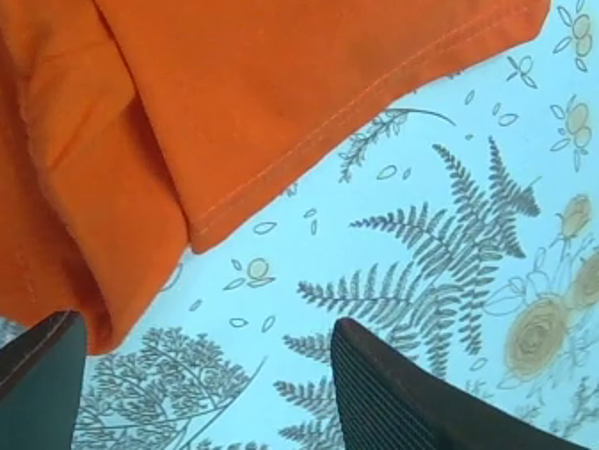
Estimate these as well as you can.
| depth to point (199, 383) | 23.1cm |
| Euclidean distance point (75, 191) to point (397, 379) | 9.6cm |
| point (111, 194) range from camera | 17.4cm |
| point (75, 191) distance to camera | 16.5cm |
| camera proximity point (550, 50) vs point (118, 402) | point (118, 402) |
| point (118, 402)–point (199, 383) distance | 2.9cm |
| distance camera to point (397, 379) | 10.6cm |
